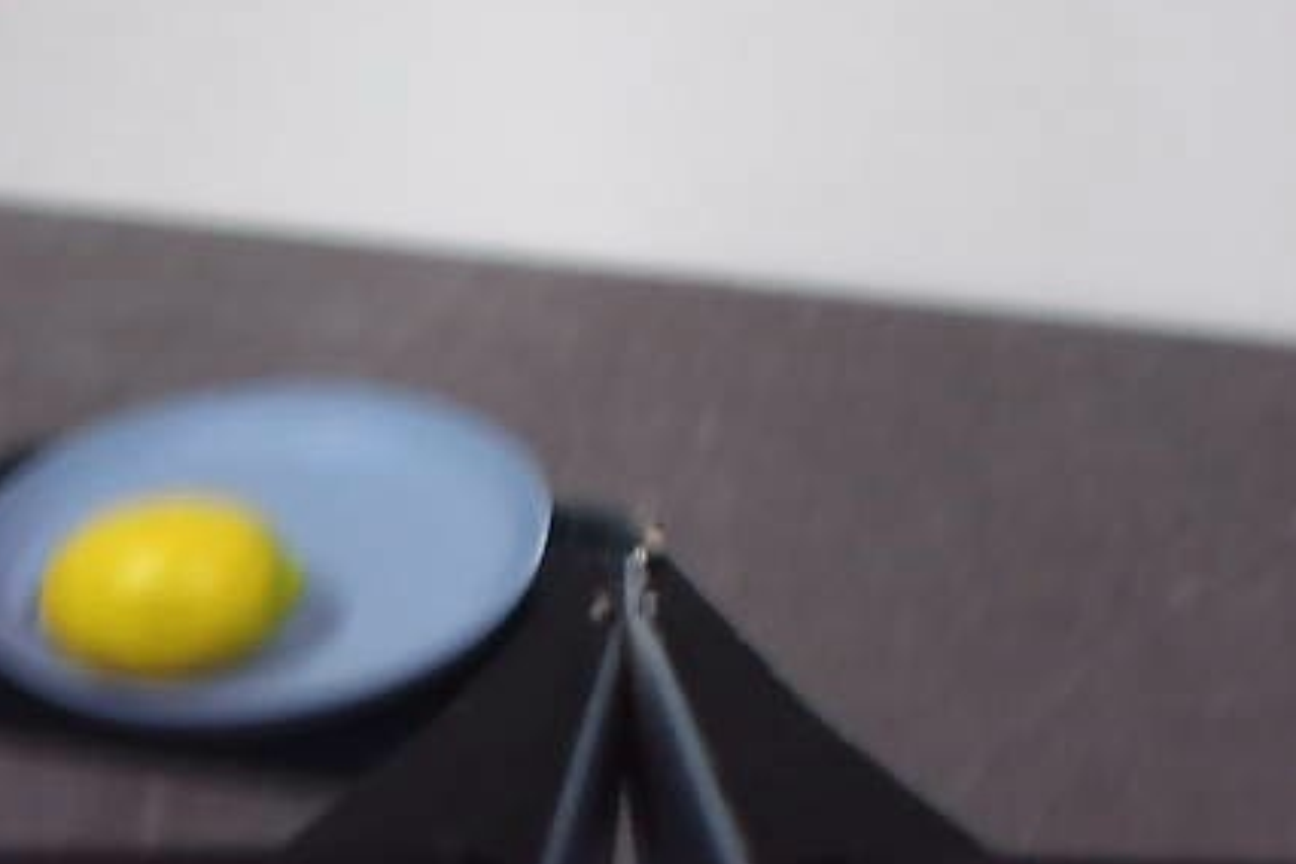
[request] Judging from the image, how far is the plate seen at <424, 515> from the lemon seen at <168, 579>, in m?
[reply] It's about 0.127 meters.
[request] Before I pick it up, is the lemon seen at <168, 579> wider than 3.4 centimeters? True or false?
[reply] True
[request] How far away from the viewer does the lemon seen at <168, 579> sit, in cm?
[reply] The lemon seen at <168, 579> sits about 41.6 centimeters away.
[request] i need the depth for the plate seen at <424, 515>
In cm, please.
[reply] 52.8 centimeters from the camera.
